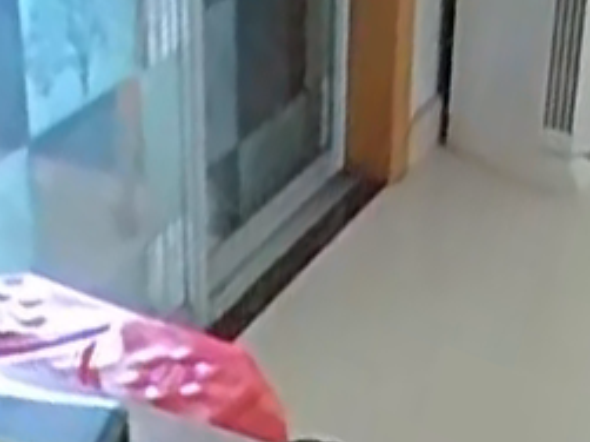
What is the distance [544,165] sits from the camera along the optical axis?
2.933 m

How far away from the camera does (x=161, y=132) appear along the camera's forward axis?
2394 mm

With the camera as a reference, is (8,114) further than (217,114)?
No

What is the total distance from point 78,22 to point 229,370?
3.171ft

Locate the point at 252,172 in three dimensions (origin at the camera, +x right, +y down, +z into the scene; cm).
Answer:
(-7.5, -8.5, 274.4)

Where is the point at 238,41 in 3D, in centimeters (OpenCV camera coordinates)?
(-9.4, -30.0, 259.1)

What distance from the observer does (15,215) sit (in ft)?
6.340

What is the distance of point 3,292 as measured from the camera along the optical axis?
1.234 m

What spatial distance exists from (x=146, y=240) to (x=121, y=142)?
0.155 m

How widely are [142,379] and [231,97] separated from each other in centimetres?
144.7

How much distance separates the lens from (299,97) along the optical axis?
2862 millimetres

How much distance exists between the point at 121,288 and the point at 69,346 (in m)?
1.265

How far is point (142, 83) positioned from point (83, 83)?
227 mm

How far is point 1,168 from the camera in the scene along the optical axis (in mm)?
1898

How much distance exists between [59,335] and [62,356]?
45 mm

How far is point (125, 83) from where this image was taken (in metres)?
2.237

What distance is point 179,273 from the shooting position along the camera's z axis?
247.0 cm

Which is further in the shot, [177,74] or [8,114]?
[177,74]

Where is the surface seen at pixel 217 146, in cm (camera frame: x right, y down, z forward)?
(-12.9, -12.3, 257.8)

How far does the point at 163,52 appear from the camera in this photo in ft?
7.538
